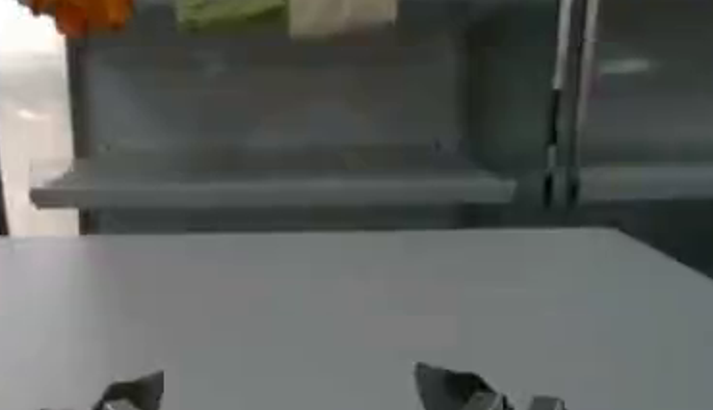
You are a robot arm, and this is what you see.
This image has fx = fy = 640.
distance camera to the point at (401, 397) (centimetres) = 34
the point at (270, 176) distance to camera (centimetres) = 124
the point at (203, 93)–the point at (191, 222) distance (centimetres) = 31
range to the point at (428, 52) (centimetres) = 152
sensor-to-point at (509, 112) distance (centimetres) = 150
